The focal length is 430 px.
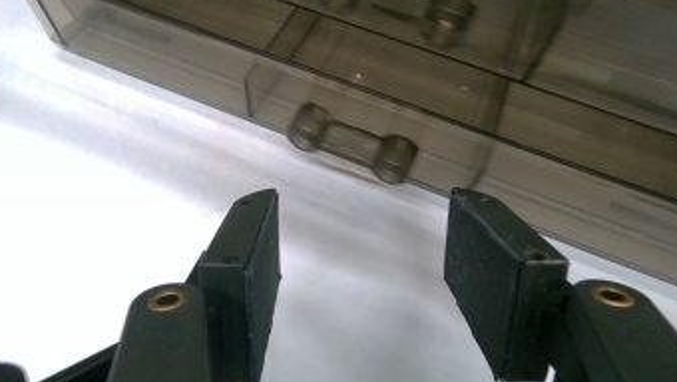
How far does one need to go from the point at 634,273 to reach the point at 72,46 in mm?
197

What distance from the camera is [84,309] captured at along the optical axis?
0.356 ft

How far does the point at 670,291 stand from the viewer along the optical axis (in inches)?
4.99

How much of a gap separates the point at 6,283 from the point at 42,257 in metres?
0.010

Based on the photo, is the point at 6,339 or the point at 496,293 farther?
the point at 6,339

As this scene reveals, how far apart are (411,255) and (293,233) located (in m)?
0.034

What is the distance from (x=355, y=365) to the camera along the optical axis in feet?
0.355

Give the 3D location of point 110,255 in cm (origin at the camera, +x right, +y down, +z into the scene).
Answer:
(-6.2, 1.8, 11.6)

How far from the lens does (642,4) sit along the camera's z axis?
0.086m

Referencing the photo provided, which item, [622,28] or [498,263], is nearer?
[498,263]

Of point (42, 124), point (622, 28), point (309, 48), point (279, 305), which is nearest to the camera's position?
point (622, 28)

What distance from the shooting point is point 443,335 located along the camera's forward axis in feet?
0.375

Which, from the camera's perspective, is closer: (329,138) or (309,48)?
(329,138)

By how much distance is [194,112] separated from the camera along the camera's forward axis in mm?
143

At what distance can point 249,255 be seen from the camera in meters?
0.069

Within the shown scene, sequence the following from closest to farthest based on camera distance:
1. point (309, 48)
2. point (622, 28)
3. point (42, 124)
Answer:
point (622, 28)
point (42, 124)
point (309, 48)

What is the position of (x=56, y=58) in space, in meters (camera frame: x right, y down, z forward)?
(-0.100, -0.047, 0.150)

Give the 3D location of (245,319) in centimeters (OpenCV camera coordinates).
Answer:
(-1.5, 2.0, 6.8)

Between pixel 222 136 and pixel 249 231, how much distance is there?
0.072m

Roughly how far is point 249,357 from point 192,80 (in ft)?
0.362

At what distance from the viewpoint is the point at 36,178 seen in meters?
0.126

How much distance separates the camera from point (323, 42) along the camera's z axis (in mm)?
162

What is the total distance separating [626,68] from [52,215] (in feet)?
0.496
